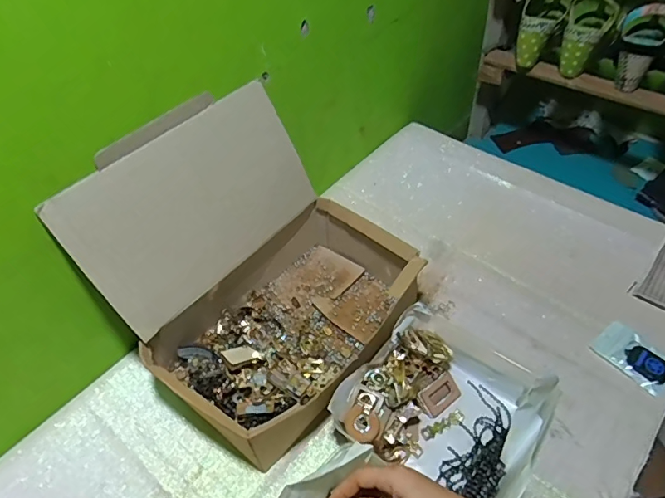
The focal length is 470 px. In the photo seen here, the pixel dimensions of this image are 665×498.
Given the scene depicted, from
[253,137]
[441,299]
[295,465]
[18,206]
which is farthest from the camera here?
[441,299]

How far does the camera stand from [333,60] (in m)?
0.733

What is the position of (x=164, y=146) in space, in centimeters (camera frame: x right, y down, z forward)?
(-20.0, -12.2, 56.6)

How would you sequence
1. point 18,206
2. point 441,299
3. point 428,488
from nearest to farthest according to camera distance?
1. point 428,488
2. point 18,206
3. point 441,299

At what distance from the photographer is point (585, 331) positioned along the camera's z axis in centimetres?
65.2

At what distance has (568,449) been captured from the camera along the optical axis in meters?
0.557

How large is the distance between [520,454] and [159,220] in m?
0.492

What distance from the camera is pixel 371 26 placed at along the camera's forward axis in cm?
76.2

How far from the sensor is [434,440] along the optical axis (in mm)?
573

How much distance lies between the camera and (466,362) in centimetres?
62.2

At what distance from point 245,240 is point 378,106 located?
39.7 cm

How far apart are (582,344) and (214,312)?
1.652 ft

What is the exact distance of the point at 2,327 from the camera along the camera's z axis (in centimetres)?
52.5

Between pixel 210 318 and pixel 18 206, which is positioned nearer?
pixel 18 206

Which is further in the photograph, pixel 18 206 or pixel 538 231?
pixel 538 231

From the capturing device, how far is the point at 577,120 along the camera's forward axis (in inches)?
45.01

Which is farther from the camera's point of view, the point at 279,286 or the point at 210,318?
the point at 279,286

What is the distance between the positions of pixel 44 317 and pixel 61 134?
0.226 m

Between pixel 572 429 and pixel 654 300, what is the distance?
9.67 inches

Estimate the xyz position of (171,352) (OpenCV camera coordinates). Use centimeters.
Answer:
(-21.4, 13.7, 63.2)

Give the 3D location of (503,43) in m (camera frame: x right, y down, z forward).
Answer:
(0.358, -0.431, 0.989)

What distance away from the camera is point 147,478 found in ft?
1.859

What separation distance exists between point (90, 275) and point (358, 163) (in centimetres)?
54.1
